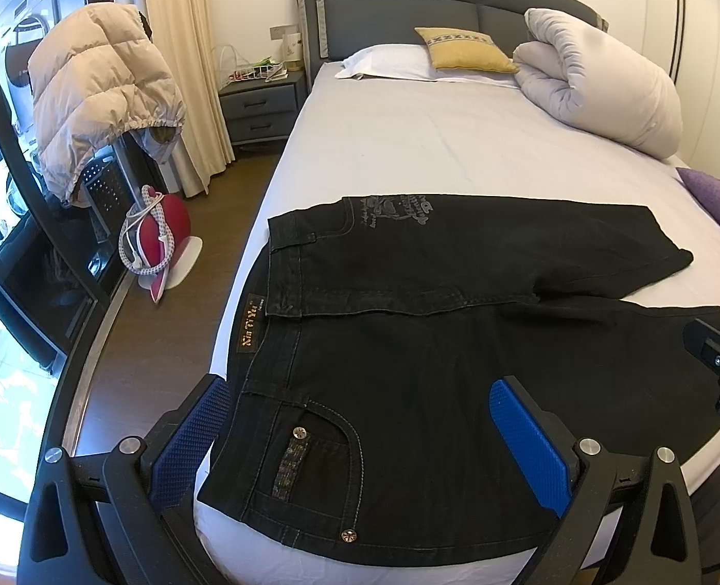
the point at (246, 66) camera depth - 64.1 in
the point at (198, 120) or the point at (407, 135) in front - the point at (407, 135)
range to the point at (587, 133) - 33.1 in
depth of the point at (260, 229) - 17.9 in
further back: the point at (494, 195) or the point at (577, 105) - the point at (577, 105)
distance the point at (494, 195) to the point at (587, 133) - 31.2 in
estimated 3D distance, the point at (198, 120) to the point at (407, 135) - 53.8 in
